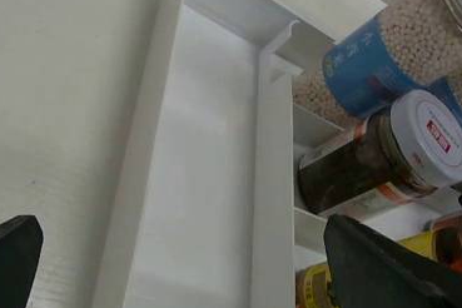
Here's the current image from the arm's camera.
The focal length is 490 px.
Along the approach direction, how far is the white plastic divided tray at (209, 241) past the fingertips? Something like 0.071 m.
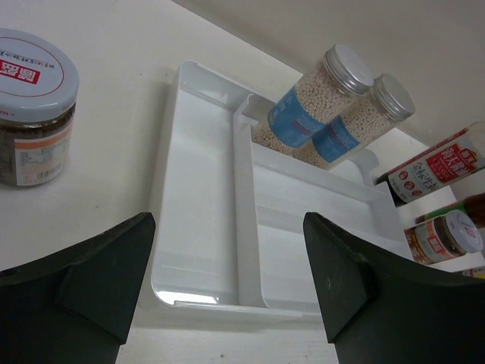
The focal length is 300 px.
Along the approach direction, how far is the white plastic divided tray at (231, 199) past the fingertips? Something like 0.115 m.
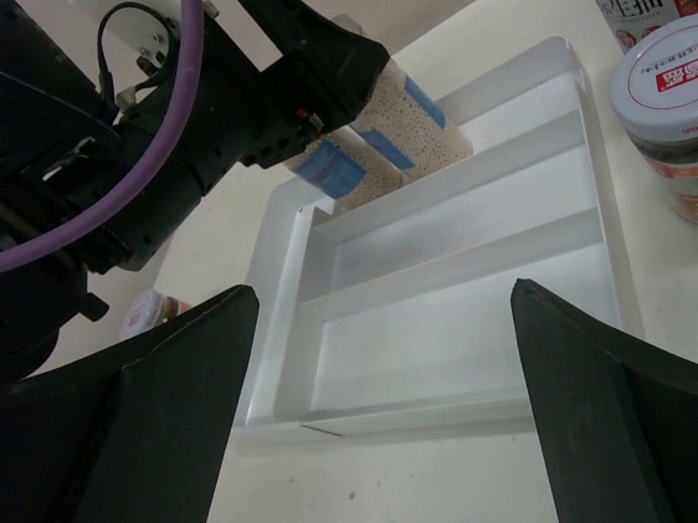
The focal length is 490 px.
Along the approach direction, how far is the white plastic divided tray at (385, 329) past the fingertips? Something like 0.105 m.
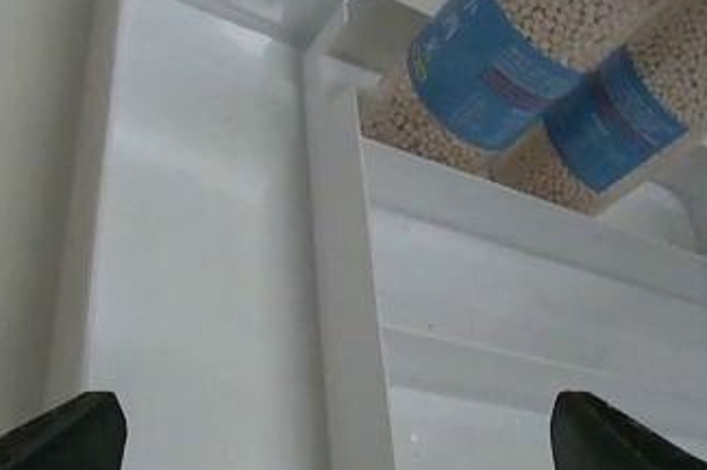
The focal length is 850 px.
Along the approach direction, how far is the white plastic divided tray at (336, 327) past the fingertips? Something like 0.103 m.
